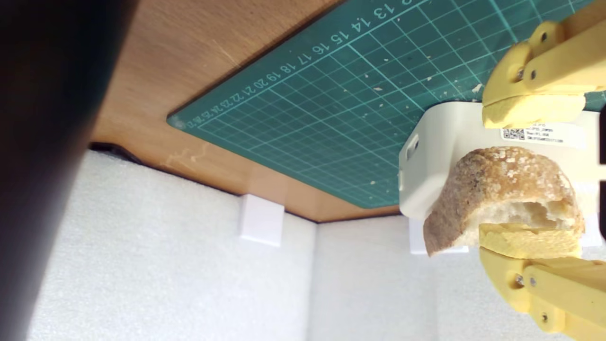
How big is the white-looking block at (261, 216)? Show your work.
Actual span ~ 6.1 cm
Edge pixels: (258, 242), (263, 199)
Span in pixels = sqrt((263 - 258)**2 + (242 - 199)**2) = 43 px
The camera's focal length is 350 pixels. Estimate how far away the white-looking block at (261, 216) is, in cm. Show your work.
Distance = focal length * actual span / span in pixels = 350 * 6.1 / 43 = 49.7 cm
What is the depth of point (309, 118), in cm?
27.6
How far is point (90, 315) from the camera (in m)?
0.35
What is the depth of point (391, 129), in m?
0.28
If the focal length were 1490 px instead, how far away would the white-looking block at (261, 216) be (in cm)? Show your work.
Distance = focal length * actual span / span in pixels = 1490 * 6.1 / 43 = 211.4 cm
